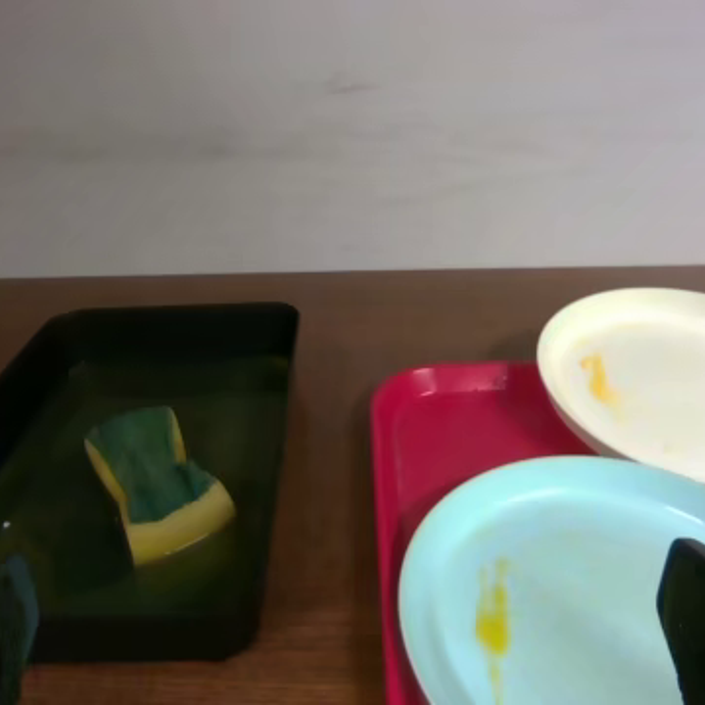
Input: If someone wants to set a spoon beside the sponge on the same side as the gripper, which side, left or right, in the camera's view should they use?
Output: right
Input: Is the sponge neither right of the centre nor in the exact middle of the photo?
Output: yes
Input: When adding a border on one side to centre the black rectangular tray at [4, 496], which side gets the border, left or right?
Output: left
